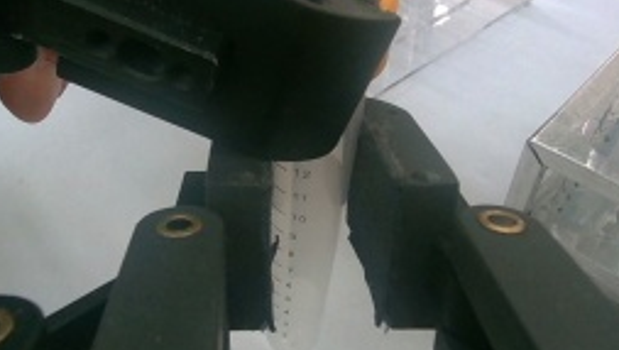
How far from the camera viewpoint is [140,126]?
0.260 meters

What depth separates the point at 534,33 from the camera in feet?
0.991

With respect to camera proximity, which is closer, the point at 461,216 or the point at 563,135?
the point at 461,216

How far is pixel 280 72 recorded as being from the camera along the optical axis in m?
0.063

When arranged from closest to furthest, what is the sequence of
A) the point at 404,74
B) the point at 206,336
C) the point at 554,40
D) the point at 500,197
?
1. the point at 206,336
2. the point at 500,197
3. the point at 404,74
4. the point at 554,40

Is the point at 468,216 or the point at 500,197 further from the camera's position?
the point at 500,197

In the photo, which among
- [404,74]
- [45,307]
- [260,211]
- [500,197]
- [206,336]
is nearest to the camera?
[206,336]

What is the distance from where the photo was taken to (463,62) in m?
0.285

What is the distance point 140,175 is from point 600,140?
0.591ft

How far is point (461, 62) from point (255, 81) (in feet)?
0.794

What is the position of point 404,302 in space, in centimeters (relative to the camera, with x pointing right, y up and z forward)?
(1.4, -1.9, 8.2)

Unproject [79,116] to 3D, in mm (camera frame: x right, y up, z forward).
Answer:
(-119, 30, 266)

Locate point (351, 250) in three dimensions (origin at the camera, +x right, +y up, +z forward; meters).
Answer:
(0.016, -0.029, 0.209)

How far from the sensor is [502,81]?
27.5 cm

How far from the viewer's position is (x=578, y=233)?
156mm

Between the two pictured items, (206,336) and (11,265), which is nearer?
(206,336)

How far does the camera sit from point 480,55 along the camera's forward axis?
28.9 centimetres

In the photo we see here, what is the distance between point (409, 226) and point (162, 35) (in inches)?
1.65

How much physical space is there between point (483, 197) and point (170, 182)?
134 millimetres

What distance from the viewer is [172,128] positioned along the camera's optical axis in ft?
0.848

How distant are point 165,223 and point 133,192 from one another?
17.2 centimetres

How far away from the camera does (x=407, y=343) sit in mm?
184

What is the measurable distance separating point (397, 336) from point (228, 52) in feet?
0.483
